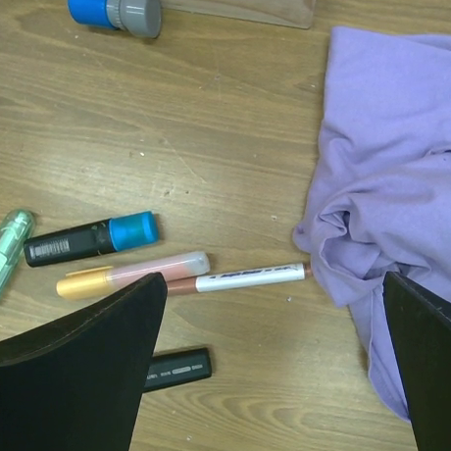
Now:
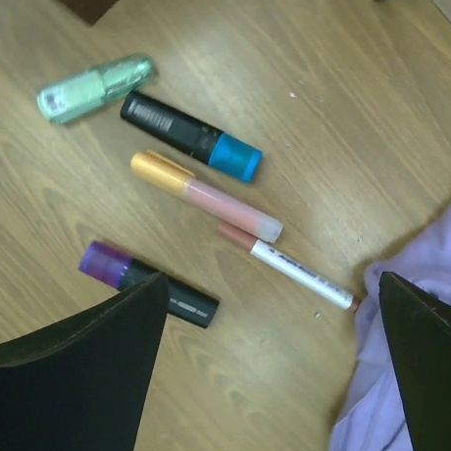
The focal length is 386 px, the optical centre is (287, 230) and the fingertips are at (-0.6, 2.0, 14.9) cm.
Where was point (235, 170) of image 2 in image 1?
[138, 239]
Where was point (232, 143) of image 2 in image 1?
[121, 221]
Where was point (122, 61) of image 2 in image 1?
[3, 226]
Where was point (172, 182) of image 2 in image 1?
[98, 284]
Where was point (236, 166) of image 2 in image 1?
[137, 235]
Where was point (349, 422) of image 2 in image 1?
[380, 360]
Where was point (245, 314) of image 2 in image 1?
[234, 342]
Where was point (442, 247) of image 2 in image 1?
[331, 173]
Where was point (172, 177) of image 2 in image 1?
[94, 281]
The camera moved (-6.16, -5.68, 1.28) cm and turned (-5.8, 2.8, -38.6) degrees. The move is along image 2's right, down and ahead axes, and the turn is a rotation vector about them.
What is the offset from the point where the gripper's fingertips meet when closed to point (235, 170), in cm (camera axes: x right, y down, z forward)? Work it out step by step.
In image 1: (138, 239)
Lens distortion: small
Without the rotation = (138, 239) rotated by (5.8, -2.8, 38.6) degrees = (156, 98)
Parallax in x = 156 − 235 = -79 px
Pixels from centre = 156 − 287 = -131 px
Depth = (focal length × move right − pixels from centre × move ahead) / parallax = (386 × (-6.16) − (-131) × 1.28) / (-79) = (-2377.76 − (-167.68)) / (-79) = -2210.08 / (-79) = 28.0 cm
Right of the camera = (x − centre x) × depth / focal length = (235 − 287) × 28.0 / 386 = -3.8 cm
Down from the camera = (y − centre y) × depth / focal length = (170 − 230) × 28.0 / 386 = -4.4 cm
From the fingertips = (right, down, depth) − fingertips = (-3.8, -4.4, 28.0) − (-0.6, 2.0, 14.9) = (-3.2, -6.4, 13.1) cm
Would the fingertips close on that exact spot? no
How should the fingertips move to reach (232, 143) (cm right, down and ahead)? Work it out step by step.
In image 1: (121, 221)
Lens distortion: small
Without the rotation = (121, 221) rotated by (5.8, -2.8, 38.6) degrees = (153, 71)
Parallax in x = 153 − 232 = -79 px
Pixels from centre = 153 − 287 = -134 px
Depth = (focal length × move right − pixels from centre × move ahead) / parallax = (386 × (-6.16) − (-134) × 1.28) / (-79) = (-2377.76 − (-171.52)) / (-79) = -2206.24 / (-79) = 27.9 cm
Right of the camera = (x − centre x) × depth / focal length = (232 − 287) × 27.9 / 386 = -4.0 cm
Down from the camera = (y − centre y) × depth / focal length = (143 − 230) × 27.9 / 386 = -6.3 cm
From the fingertips = (right, down, depth) − fingertips = (-4.0, -6.3, 27.9) − (-0.6, 2.0, 14.9) = (-3.4, -8.3, 13.0) cm
Would the fingertips close on that exact spot? no
